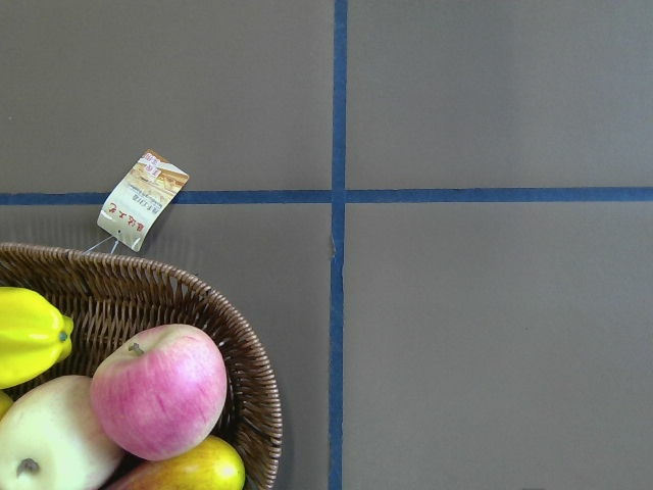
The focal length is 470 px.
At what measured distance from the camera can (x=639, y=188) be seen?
33.2cm

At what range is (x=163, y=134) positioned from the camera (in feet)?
1.222

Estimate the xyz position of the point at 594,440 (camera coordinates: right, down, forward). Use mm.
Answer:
(188, 139, 331)

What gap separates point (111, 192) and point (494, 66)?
30.8cm

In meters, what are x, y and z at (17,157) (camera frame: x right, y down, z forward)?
(-0.254, -0.070, 0.386)

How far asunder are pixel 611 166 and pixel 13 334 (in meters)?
0.426

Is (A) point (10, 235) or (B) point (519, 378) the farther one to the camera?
(A) point (10, 235)

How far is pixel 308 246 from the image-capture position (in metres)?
0.357

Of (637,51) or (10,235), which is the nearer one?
(637,51)

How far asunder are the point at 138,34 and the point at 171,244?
17.2cm

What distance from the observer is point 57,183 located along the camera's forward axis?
0.381 m

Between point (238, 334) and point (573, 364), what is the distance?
0.237 metres

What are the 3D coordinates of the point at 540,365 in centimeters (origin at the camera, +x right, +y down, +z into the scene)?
(15.2, 8.8, 33.7)

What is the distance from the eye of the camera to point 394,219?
35.1 cm

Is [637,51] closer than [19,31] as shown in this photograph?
Yes

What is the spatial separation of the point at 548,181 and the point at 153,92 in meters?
0.308

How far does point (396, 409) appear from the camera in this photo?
34.7 cm

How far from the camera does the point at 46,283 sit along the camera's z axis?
1.180 ft

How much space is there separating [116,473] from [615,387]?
0.343 m

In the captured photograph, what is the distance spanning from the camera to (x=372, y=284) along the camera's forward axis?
351mm

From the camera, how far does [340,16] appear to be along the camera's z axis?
361 millimetres
